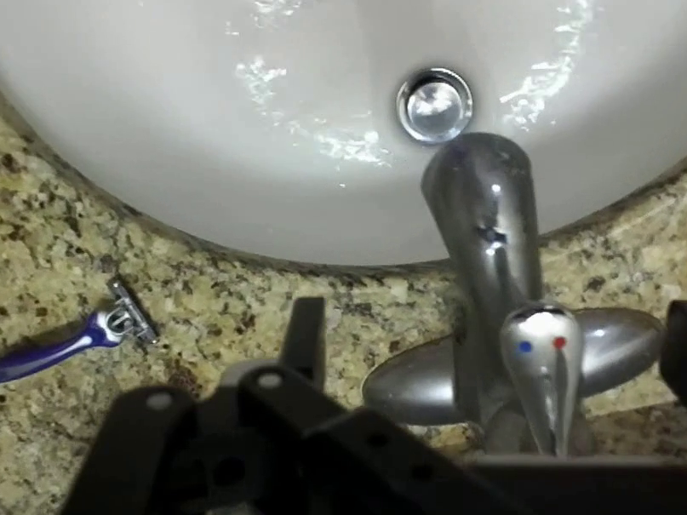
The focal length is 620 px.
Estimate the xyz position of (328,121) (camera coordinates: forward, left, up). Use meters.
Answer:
(0.299, 0.007, 0.065)

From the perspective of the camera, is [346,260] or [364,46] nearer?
[364,46]

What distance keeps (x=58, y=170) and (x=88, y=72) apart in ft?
0.165

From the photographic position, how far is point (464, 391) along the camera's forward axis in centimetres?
31.3

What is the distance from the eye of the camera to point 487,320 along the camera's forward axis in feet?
0.811

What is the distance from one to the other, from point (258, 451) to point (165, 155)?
22.7 cm

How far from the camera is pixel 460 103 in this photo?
28.8 centimetres

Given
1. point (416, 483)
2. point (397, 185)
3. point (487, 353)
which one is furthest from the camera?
point (397, 185)

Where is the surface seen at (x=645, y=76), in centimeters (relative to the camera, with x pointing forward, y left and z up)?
(27.8, -13.9, 8.4)

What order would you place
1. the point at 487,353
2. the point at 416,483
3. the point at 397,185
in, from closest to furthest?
the point at 416,483, the point at 487,353, the point at 397,185

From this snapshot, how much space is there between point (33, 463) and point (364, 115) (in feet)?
0.941

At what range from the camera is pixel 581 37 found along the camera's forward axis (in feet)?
0.893

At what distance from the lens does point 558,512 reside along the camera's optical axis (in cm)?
8.6

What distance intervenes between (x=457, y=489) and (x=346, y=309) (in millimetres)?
250

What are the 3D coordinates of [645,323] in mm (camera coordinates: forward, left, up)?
(313, -156, -34)

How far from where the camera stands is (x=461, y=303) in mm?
326

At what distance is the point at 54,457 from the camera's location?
1.261ft

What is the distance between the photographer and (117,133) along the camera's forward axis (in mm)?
310

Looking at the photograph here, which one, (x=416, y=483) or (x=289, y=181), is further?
(x=289, y=181)

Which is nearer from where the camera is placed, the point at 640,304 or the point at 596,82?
the point at 596,82

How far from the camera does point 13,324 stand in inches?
13.70

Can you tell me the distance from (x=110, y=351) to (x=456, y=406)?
0.622ft

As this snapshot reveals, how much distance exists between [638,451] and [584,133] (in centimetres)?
16.8
